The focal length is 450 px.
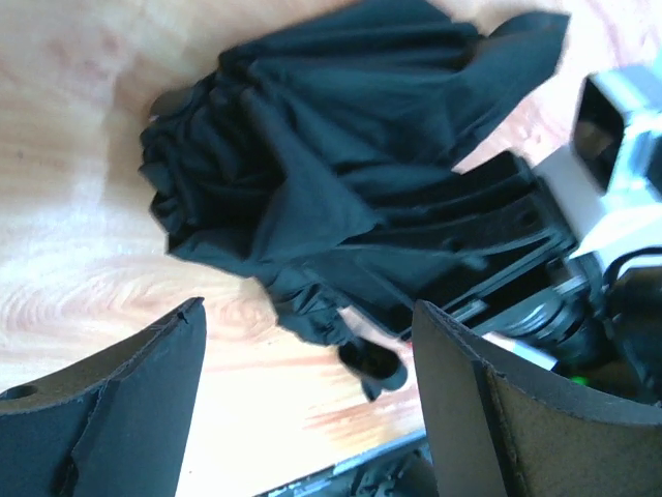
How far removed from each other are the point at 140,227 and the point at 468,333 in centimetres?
15.2

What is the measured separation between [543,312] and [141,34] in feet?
0.73

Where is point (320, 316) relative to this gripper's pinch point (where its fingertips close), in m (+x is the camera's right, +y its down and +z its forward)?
(0.001, 0.020, 0.111)

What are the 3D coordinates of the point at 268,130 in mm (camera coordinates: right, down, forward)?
(-25, -47, 178)

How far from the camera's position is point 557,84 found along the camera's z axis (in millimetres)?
460

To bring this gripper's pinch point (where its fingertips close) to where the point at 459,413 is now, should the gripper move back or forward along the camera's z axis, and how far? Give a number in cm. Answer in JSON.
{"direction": "back", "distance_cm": 4.8}

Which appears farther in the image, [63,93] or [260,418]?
[260,418]

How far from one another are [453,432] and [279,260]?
110 millimetres

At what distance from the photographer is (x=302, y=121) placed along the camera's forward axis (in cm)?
20.5

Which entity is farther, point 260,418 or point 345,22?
point 260,418

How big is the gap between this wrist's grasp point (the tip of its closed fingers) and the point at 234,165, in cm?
7.5

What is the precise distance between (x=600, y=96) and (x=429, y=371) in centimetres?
14.6

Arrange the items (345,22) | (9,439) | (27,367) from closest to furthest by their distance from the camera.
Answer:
(9,439)
(27,367)
(345,22)

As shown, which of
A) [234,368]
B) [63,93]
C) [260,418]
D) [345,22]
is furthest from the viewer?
[260,418]

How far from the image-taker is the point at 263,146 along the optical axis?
0.616ft

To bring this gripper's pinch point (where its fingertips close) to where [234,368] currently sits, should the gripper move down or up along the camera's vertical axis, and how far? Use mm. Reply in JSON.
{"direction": "down", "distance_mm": 57}

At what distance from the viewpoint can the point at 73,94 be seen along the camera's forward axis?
0.16m

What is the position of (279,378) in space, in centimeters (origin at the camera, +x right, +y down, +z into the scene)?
(-3.7, 9.3, 31.8)

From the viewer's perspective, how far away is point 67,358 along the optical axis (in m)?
0.20

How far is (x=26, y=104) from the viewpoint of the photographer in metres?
0.15

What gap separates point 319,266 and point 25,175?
130mm

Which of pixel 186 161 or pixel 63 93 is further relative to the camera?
pixel 186 161

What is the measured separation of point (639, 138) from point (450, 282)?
0.10m

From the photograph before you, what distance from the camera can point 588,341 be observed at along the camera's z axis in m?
0.26

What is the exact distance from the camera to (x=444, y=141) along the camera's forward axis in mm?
275

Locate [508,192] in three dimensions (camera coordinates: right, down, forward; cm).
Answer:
(8.4, -2.7, 21.7)

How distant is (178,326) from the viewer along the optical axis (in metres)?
0.11
